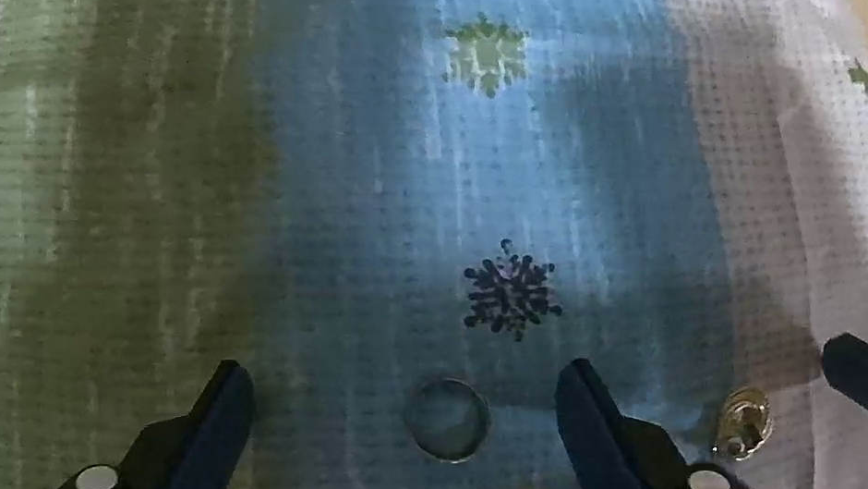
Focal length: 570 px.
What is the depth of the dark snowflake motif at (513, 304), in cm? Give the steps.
Actual size ~ 2.0 cm
Edge pixels: (513, 252), (513, 338)
Apparent size = 338 - 252 = 86 px
Distance from the camera = focal length * actual size / apparent size = 570 * 2.0 / 86 = 13.3 cm
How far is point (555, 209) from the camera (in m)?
0.13
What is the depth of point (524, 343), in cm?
12.5
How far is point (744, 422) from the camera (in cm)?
12.4
